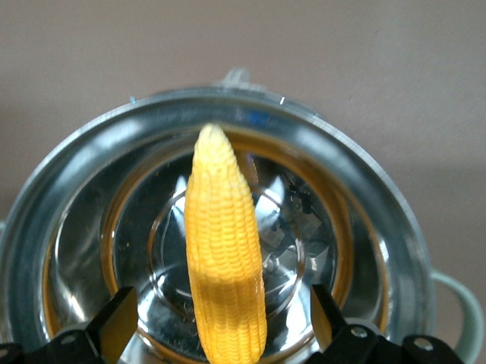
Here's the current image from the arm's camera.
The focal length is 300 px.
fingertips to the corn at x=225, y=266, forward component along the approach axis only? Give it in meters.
0.010 meters
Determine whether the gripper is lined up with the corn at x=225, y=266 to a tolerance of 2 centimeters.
yes
